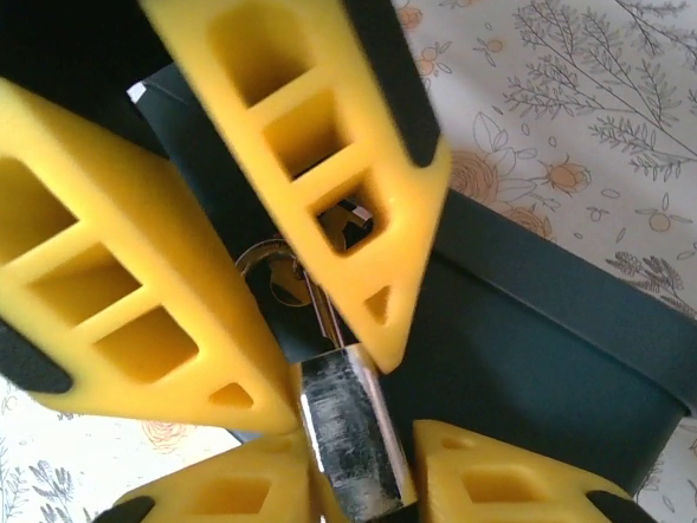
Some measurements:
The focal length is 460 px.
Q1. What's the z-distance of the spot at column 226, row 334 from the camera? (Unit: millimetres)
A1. 65

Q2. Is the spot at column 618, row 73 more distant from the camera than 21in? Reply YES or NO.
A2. NO

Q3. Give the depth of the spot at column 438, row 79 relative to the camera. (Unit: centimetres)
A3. 26.5

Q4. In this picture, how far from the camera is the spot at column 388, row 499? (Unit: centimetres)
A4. 7.0

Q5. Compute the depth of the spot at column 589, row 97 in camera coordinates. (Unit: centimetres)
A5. 24.1

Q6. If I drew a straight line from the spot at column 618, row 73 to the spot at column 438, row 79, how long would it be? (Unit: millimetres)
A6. 95

